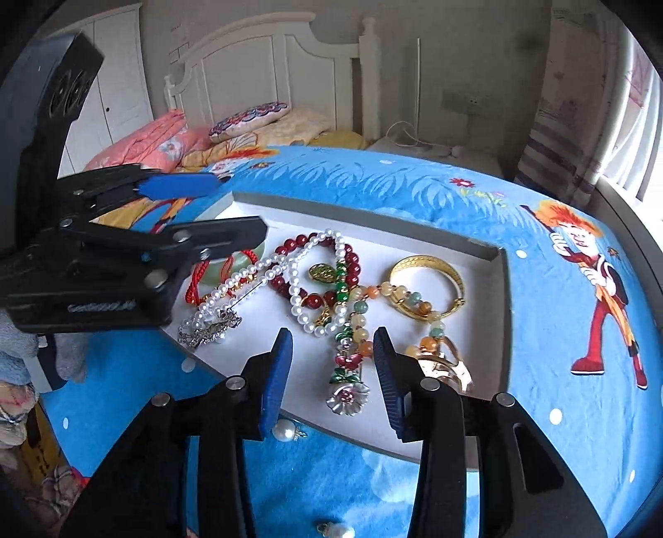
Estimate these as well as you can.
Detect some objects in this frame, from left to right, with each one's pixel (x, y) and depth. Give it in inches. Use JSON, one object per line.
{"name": "silver brooch", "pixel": [191, 337], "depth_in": 6.6}
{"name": "patterned pillow", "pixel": [248, 120], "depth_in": 32.7}
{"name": "white pearl earring", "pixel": [284, 430], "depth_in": 4.7}
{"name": "patterned pillow", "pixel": [301, 125], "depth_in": 36.0}
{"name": "red bead bracelet", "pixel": [313, 301], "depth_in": 7.1}
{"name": "white pearl necklace", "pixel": [337, 320], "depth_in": 6.5}
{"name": "silver flower jewelry", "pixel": [347, 395], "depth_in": 5.0}
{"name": "gold bangle", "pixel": [437, 264], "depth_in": 7.9}
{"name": "gray shallow box", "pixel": [480, 330], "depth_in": 6.3}

